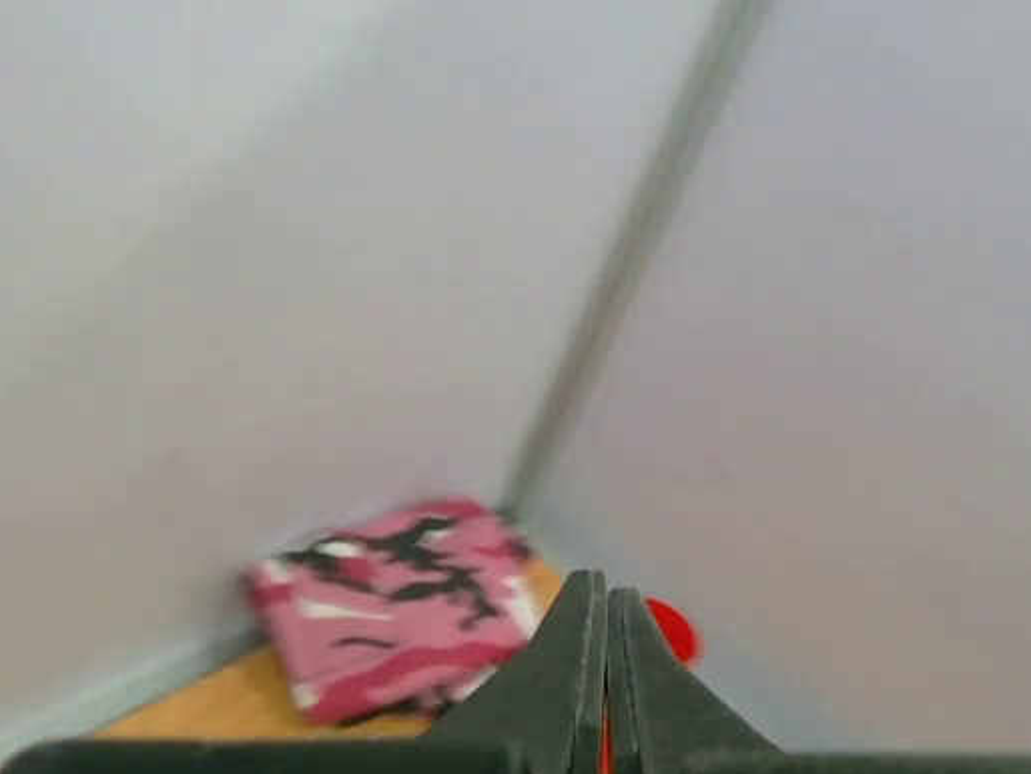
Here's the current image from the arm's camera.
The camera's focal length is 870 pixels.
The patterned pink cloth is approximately 23.5 centimetres in width.
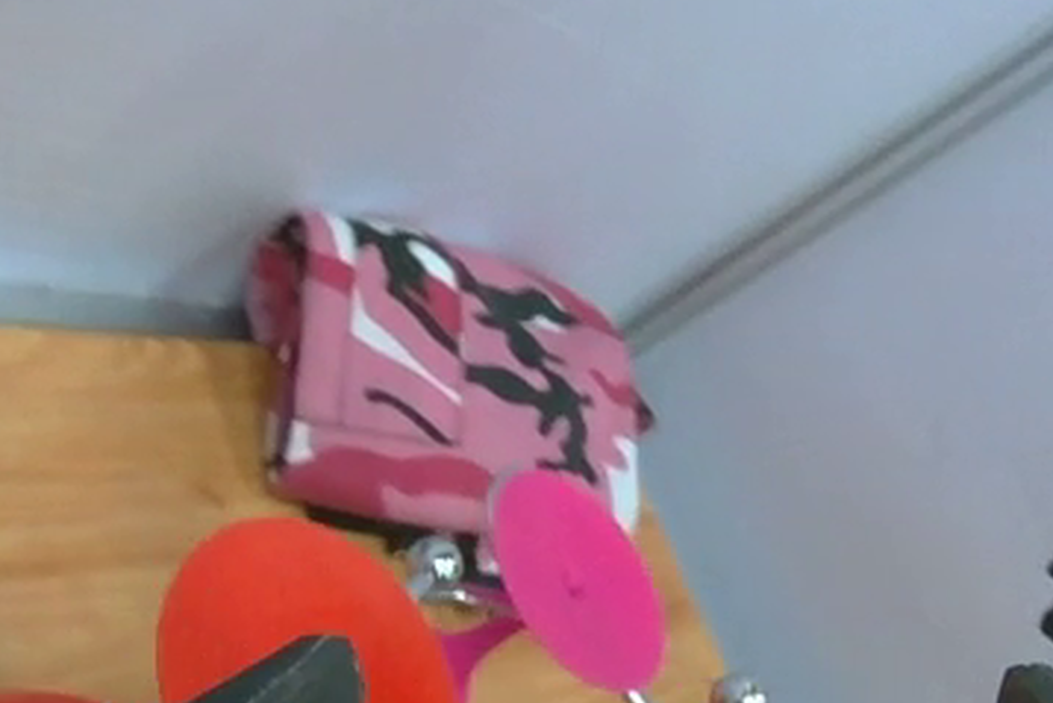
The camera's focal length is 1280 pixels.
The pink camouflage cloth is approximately 16.5 centimetres in width.
